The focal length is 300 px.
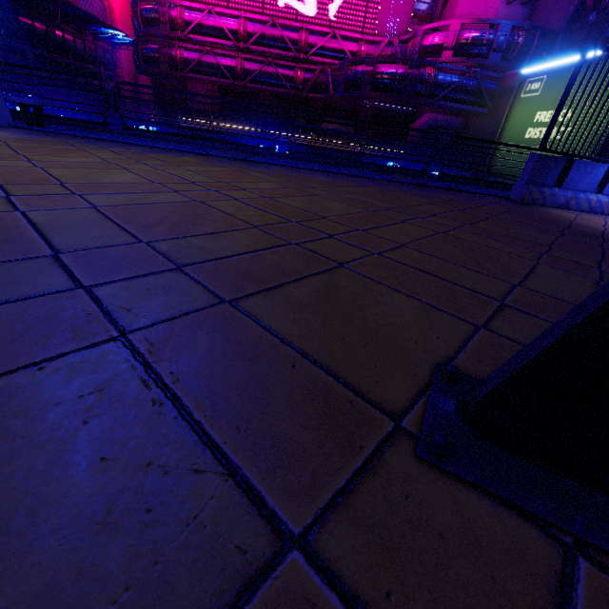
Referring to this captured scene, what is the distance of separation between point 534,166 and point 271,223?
6816 mm

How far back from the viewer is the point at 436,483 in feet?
2.52

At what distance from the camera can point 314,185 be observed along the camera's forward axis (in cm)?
496

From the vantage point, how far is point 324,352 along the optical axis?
117 cm

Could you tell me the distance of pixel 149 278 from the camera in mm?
1497

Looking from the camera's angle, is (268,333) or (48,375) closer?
(48,375)

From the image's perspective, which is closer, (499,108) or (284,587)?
(284,587)

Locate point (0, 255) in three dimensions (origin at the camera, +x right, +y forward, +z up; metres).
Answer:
(-1.49, 1.49, 0.24)

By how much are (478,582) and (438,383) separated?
0.57 metres

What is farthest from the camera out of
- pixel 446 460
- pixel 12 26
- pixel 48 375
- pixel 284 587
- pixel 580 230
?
pixel 12 26

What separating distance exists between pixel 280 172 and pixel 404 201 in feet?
7.93

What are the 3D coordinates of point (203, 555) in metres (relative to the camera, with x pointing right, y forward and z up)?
(-0.19, 0.58, -0.48)

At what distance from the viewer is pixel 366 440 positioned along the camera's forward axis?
854mm

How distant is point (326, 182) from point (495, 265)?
374cm

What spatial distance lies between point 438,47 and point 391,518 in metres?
28.7

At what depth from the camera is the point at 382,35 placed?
2628cm

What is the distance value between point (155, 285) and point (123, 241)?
25.6 inches

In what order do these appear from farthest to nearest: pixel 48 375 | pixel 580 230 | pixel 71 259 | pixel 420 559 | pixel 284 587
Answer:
pixel 580 230 > pixel 71 259 > pixel 48 375 > pixel 420 559 > pixel 284 587

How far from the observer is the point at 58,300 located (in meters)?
1.24

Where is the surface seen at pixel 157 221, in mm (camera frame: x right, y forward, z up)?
(-1099, 2275, 622)

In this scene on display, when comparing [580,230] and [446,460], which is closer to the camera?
[446,460]

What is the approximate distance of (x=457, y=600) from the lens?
572mm

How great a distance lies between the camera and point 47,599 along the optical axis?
0.50m
